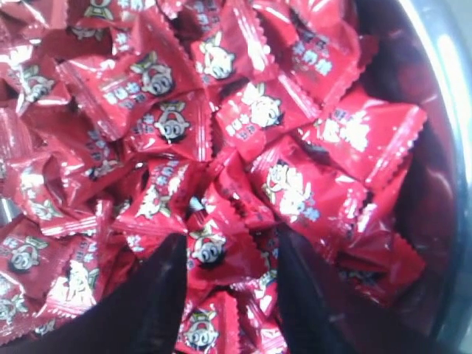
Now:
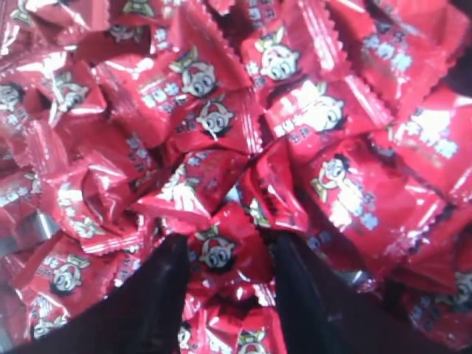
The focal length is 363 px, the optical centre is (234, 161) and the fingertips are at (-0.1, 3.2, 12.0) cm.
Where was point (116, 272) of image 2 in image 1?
[72, 253]
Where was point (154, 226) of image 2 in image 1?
[111, 211]
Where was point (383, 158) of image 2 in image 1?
[314, 156]
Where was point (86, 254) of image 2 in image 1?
[45, 236]
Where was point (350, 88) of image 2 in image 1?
[285, 88]
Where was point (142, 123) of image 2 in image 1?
[104, 118]
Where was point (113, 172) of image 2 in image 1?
[73, 158]
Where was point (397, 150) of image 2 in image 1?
[323, 146]
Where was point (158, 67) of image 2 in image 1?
[120, 68]
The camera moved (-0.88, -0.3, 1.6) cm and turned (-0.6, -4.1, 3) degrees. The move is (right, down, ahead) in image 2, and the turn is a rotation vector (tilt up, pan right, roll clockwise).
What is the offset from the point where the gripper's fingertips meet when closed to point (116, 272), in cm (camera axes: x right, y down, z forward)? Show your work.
Same point in image 1: (72, 253)
Lens distortion: small
Corrected for the turn = (72, 253) rotated by (0.6, 4.1, -3) degrees = (107, 254)
Parallax in y = 254 − 272 = -18 px
Pixels from centre = 254 − 161 = 93 px
Depth = (focal length × move down − pixels from centre × move ahead) / parallax = (363 × (-0.3) − 93 × 1.6) / (-18) = (-108.9 − 148.8) / (-18) = -257.7 / (-18) = 14.3 cm
Right of the camera = (x − centre x) × depth / focal length = (116 − 234) × 14.3 / 363 = -4.6 cm
Down from the camera = (y − centre y) × depth / focal length = (272 − 161) × 14.3 / 363 = 4.4 cm
From the fingertips = (right, down, depth) − fingertips = (-4.6, 4.4, 14.3) − (-0.1, 3.2, 12.0) = (-4.5, 1.2, 2.3) cm
Between the fingers? no
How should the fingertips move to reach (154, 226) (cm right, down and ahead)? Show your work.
Same point in image 1: (111, 211)
Lens distortion: small
Corrected for the turn = (111, 211) rotated by (0.6, 4.1, -3) degrees = (142, 212)
Parallax in y = 212 − 226 = -14 px
Pixels from centre = 212 − 161 = 51 px
Depth = (focal length × move down − pixels from centre × move ahead) / parallax = (363 × (-0.3) − 51 × 1.6) / (-14) = (-108.9 − 81.6) / (-14) = -190.5 / (-14) = 13.6 cm
Right of the camera = (x − centre x) × depth / focal length = (154 − 234) × 13.6 / 363 = -3.0 cm
Down from the camera = (y − centre y) × depth / focal length = (226 − 161) × 13.6 / 363 = 2.4 cm
From the fingertips = (right, down, depth) − fingertips = (-3.0, 2.4, 13.6) − (-0.1, 3.2, 12.0) = (-2.9, -0.8, 1.6) cm
Between the fingers? no
